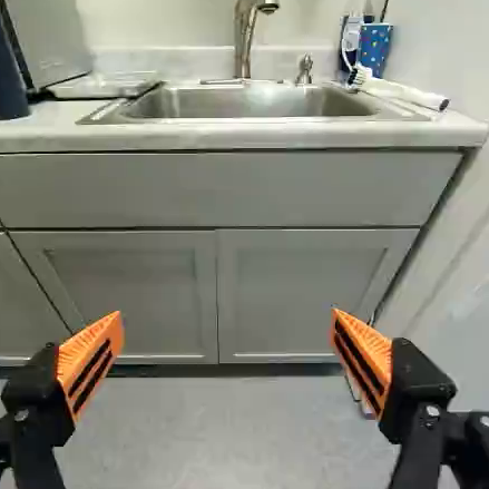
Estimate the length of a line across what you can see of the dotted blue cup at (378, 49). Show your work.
True size ≈ 7.9 cm
Endpoints: (359, 47), (389, 51)
Apparent size = sqrt((389 - 359)^2 + (51 - 47)^2) = 30 px
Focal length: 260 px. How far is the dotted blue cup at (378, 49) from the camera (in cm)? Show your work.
Depth = focal length * true size / apparent size = 260 * 7.9 / 30 = 68.5 cm
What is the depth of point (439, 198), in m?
0.49
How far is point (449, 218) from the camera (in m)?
0.49
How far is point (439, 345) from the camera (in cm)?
51.1
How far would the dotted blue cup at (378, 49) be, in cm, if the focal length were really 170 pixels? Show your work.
Depth = focal length * true size / apparent size = 170 * 7.9 / 30 = 44.8 cm
